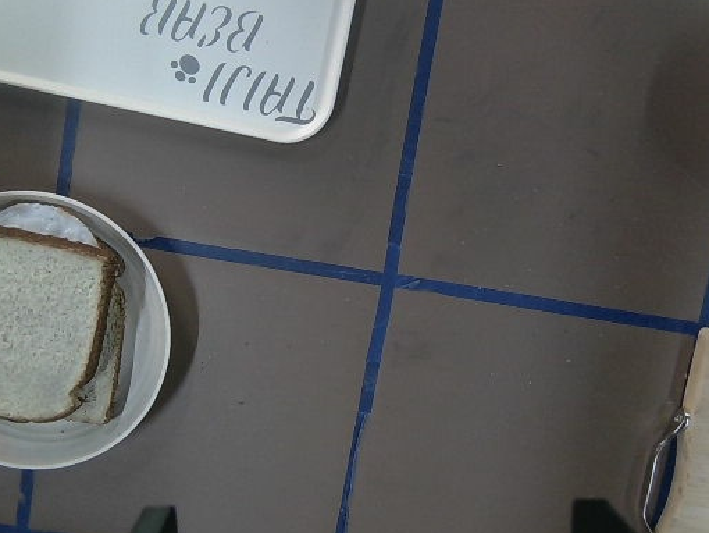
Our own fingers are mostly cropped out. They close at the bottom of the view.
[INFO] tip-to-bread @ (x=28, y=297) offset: Left 21.2 cm, up 2.4 cm, forward 27.9 cm.
